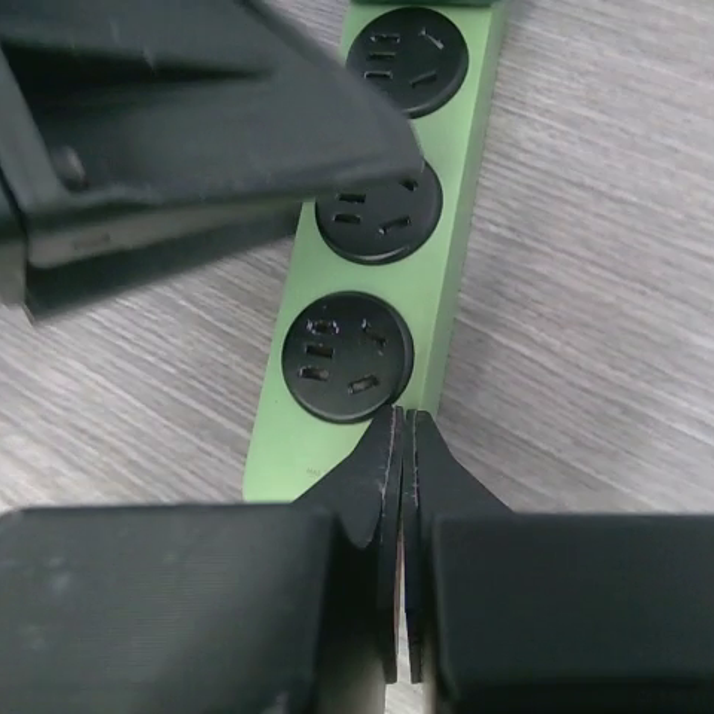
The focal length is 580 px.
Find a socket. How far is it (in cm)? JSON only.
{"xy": [372, 226], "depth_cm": 16.0}
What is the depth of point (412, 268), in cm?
16.0
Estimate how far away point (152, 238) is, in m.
0.094
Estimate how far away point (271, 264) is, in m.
0.199
